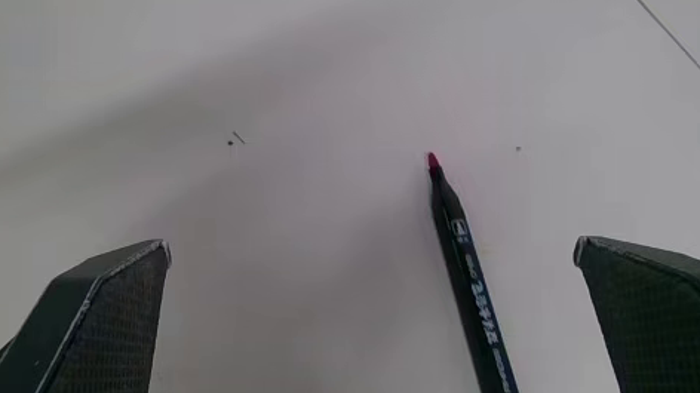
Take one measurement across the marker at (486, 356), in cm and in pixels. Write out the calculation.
Physical size ≈ 1.1 cm
Edges: (471, 361), (505, 352)
Size in pixels = √((505 - 471)² + (361 - 352)²) = 35 px
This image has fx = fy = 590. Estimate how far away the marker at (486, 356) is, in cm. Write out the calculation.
Distance from the camera = focal length · physical size / size in pixels = 590 · 1.1 / 35 = 18.5 cm
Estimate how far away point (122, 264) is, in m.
0.081
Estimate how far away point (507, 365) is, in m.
0.190
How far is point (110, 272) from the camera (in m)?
0.077
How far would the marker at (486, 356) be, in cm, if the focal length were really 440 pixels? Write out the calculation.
Distance from the camera = focal length · physical size / size in pixels = 440 · 1.1 / 35 = 13.8 cm
